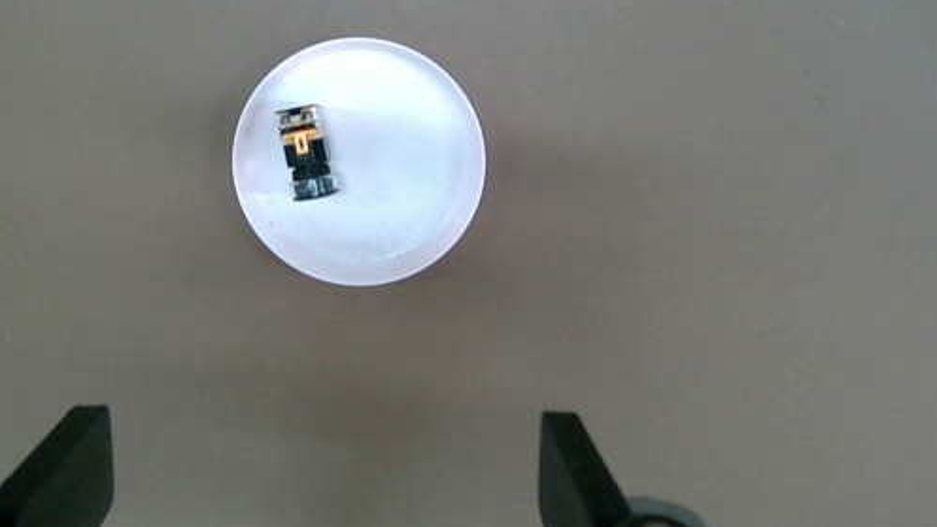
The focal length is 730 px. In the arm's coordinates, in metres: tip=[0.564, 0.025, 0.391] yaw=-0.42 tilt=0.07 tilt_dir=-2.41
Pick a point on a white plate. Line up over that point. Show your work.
White plate: at (399, 123)
Going straight down, the gripper lands at: (374, 152)
Offset right in the image ≈ 0.019 m
Offset up in the image ≈ 0.022 m
Image right, in the arm's axes = (cos(yaw), sin(yaw)) = (cos(-0.42), sin(-0.42)) = (0.913, -0.408)
Image up, in the arm's axes = (-sin(yaw), cos(yaw)) = (0.408, 0.913)
Move = offset right * image right + offset up * image up = 0.019 * (0.913, -0.408) + 0.022 * (0.408, 0.913) = (0.026, 0.012) m
New position = tip + move = (0.564, 0.025) + (0.026, 0.012) = (0.590, 0.037) m
Length of the move = sqrt(0.026^2 + 0.012^2) = 0.029 m
Lined up before moving (within 0.02 m)? 0.029 >= 0.02, so no
